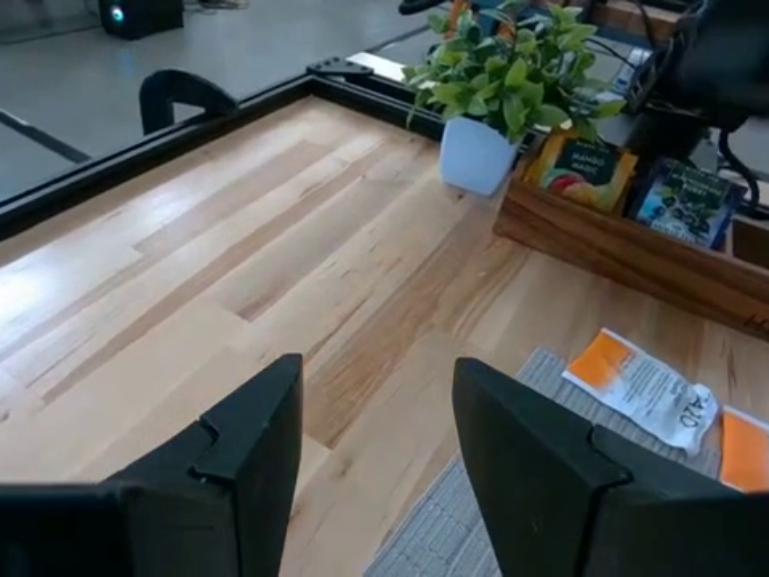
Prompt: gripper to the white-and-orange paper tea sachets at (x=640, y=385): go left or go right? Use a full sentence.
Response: With respect to the fingers, the white-and-orange paper tea sachets at (x=640, y=385) is located on the right.

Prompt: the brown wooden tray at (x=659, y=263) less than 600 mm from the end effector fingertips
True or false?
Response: True

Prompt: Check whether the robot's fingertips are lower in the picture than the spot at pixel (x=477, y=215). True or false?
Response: True.

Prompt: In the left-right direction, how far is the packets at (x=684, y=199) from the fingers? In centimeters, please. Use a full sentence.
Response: The off-center distance of the packets at (x=684, y=199) from the gripper centerline is 24.7 cm right.

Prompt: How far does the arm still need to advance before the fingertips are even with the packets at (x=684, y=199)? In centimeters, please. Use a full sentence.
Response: For the fingertips to be even with the packets at (x=684, y=199), the arm must advance 29.2 cm.

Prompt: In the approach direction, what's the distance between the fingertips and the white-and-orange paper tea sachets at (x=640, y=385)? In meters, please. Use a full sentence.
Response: Along where the gripper points, the separation between its tips and the white-and-orange paper tea sachets at (x=640, y=385) is 0.188 m.

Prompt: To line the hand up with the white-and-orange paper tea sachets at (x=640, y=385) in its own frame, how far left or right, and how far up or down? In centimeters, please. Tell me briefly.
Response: Go 17.7 cm right and 11.0 cm down.

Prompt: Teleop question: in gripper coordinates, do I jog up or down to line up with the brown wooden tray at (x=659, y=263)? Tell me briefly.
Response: Go down.

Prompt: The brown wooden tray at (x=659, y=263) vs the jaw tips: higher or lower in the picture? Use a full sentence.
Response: The brown wooden tray at (x=659, y=263) is higher in the picture.

